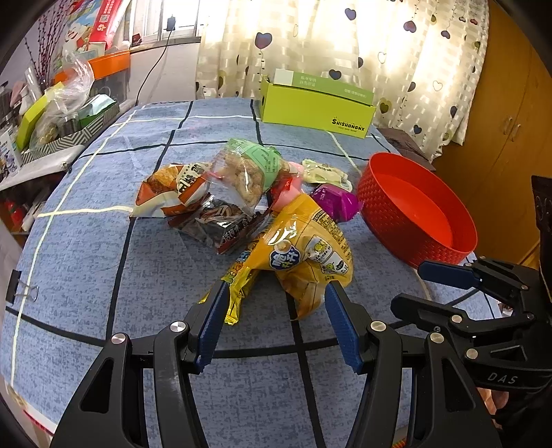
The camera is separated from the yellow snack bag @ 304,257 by 15.1 cm.
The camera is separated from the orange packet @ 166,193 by 19.3 cm.
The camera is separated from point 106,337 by 12.1 cm.
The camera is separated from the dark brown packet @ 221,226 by 18.5 cm.
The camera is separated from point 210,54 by 49.6 cm.
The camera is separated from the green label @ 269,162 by 20.1 cm.
